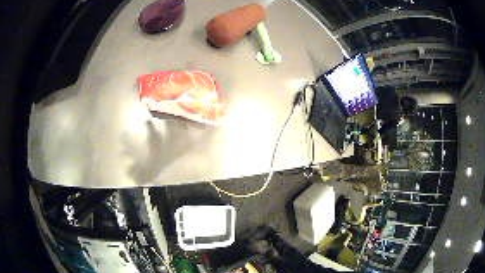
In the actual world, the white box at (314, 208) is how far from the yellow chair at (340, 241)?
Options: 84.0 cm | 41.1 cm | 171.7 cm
171.7 cm

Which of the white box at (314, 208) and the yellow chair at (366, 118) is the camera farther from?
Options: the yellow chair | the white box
the white box

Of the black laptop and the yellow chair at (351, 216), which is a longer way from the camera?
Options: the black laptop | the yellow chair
the yellow chair

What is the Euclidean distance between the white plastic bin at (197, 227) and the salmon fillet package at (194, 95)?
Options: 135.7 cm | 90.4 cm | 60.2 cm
90.4 cm

